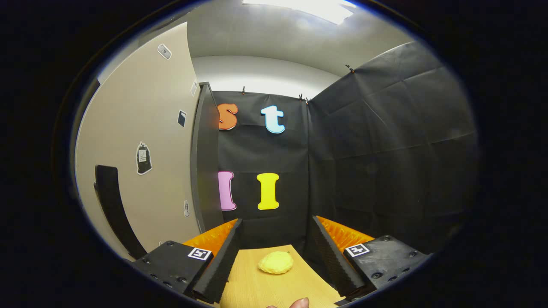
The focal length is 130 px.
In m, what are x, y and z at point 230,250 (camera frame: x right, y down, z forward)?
(-0.039, 0.087, 0.082)

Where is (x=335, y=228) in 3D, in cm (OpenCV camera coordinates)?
(6.0, 7.2, 10.0)

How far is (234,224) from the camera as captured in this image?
0.404ft

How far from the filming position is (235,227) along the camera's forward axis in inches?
4.56

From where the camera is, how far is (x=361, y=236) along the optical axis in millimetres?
74

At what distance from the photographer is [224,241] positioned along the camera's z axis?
0.284 feet

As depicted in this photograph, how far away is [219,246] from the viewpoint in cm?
7.8

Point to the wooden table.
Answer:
[257, 291]

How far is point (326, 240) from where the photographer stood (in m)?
0.084

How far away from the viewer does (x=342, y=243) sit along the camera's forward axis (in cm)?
7.4

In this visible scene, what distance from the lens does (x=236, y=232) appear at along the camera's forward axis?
113mm

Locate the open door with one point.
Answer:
(141, 140)
